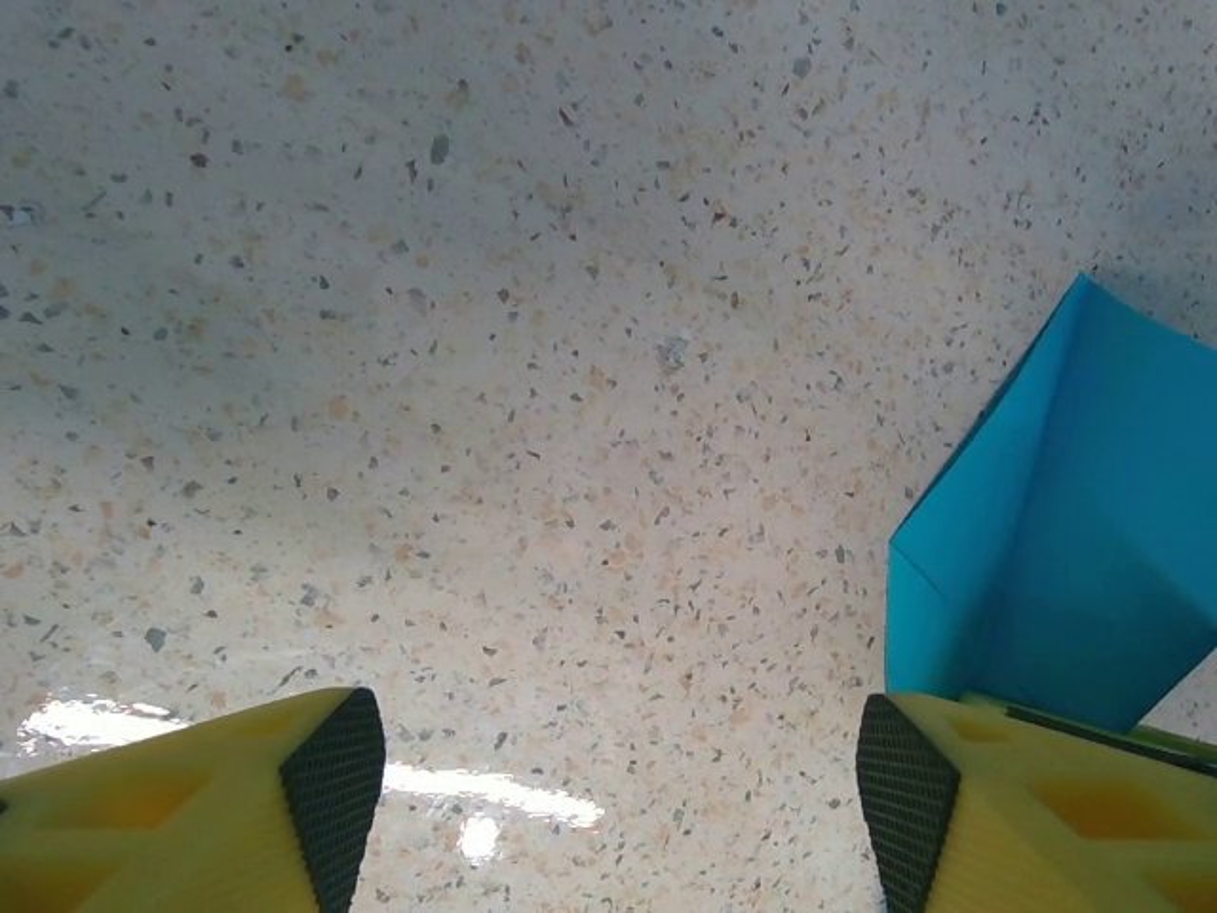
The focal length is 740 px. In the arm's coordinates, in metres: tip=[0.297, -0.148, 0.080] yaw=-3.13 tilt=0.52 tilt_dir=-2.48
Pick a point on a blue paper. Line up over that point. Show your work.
Blue paper: at (1054, 575)
Where the gripper would land: (480, 566)
Error right in the image ≈ 0.164 m
Error up in the image ≈ -0.020 m
Image right, in the arm's axes = (cos(yaw), sin(yaw)) = (cos(-3.13), sin(-3.13)) = (-1.000, -0.012)
Image up, in the arm's axes = (-sin(yaw), cos(yaw)) = (0.012, -1.000)
Move = error right × image right + error up × image up = 0.164 × (-1.000, -0.012) + (-0.020) × (0.012, -1.000) = (-0.164, 0.018) m
New position = tip + move = (0.297, -0.148) + (-0.164, 0.018) = (0.133, -0.130) m
Distance to move = √((-0.164)² + 0.018²) = 0.165 m
Lined up before moving (within 0.02 m)? 0.165 ≥ 0.02, so no
